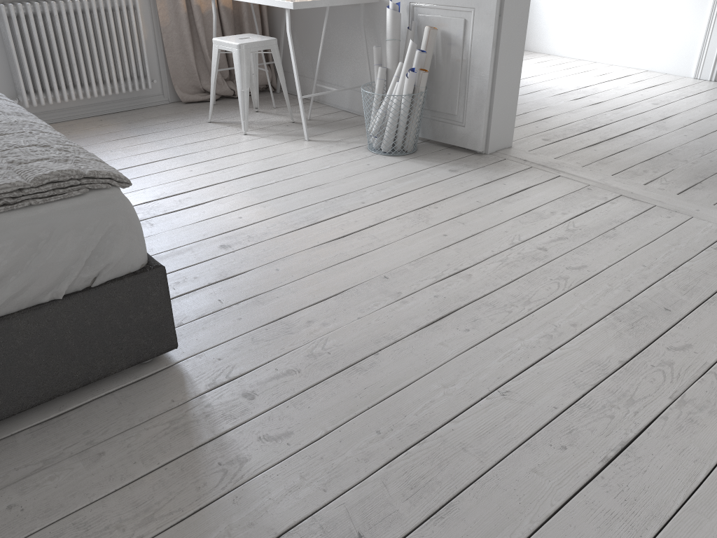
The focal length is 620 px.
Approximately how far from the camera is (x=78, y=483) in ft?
4.73

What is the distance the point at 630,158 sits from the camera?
138 inches

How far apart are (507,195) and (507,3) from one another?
102 centimetres

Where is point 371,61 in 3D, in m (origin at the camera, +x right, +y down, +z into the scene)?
(0.08, -1.34, 4.05)

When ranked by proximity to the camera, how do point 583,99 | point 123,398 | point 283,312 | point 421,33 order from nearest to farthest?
point 123,398
point 283,312
point 421,33
point 583,99

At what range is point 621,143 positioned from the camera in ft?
12.3

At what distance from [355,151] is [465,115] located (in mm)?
657

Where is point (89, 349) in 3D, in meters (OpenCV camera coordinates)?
(-0.72, 0.22, 1.66)

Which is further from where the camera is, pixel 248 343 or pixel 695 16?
pixel 695 16

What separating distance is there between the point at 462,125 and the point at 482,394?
217 centimetres

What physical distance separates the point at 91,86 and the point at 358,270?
9.00 ft

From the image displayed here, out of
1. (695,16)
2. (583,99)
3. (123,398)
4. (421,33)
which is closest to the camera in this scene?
(123,398)

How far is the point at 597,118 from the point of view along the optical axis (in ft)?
14.0

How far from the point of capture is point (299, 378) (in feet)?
5.83

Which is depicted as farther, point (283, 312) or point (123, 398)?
point (283, 312)

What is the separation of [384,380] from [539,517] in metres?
0.57

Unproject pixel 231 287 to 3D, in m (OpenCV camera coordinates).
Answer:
(-0.46, 0.07, 2.23)

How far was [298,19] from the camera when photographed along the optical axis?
177 inches

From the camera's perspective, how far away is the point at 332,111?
4381mm

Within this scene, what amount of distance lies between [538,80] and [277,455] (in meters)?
4.64

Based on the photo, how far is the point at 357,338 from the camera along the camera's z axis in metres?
1.95

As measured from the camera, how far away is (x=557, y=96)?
4.80 meters
